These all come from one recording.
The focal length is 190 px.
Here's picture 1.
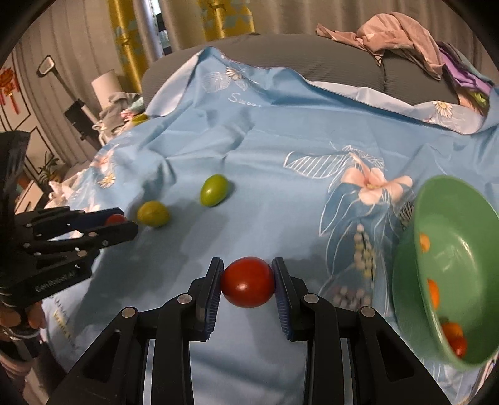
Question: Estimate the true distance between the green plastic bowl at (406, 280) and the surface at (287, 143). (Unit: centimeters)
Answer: 26.1 cm

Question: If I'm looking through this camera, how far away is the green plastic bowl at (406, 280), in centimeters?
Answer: 10.6 cm

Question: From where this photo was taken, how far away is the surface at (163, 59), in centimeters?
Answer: 45.5 cm

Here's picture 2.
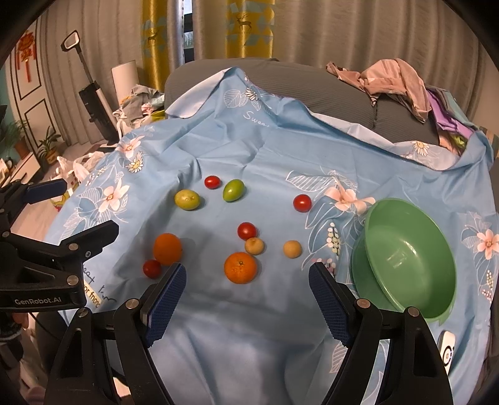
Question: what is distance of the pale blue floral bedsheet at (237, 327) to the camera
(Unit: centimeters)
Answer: 18.3 cm

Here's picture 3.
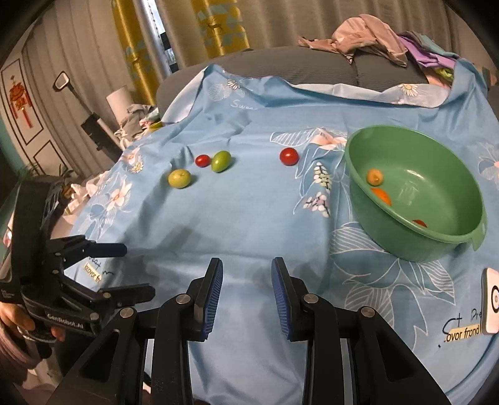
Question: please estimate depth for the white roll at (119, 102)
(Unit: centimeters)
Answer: 86.3 cm

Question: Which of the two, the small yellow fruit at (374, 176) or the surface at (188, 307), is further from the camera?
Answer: The small yellow fruit at (374, 176)

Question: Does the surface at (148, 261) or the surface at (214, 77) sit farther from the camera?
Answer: The surface at (214, 77)

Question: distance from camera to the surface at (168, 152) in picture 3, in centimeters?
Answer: 41.7 cm

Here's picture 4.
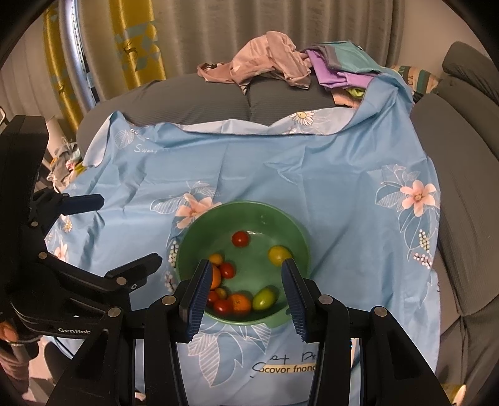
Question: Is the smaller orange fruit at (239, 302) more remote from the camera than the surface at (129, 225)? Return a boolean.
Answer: False

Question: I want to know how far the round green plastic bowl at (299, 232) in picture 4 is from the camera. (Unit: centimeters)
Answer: 29.8 cm

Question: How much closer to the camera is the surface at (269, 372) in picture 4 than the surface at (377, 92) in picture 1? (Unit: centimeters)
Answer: 8.9 cm

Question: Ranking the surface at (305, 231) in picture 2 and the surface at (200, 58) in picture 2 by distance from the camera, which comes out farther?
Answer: The surface at (200, 58) in picture 2

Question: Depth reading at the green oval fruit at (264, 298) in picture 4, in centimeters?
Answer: 28.3 cm

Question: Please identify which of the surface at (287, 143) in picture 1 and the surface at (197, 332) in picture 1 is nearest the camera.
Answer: The surface at (197, 332) in picture 1

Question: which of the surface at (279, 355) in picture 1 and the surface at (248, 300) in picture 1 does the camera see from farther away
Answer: The surface at (279, 355) in picture 1

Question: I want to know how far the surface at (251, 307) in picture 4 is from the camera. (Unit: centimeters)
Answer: 28.2 cm

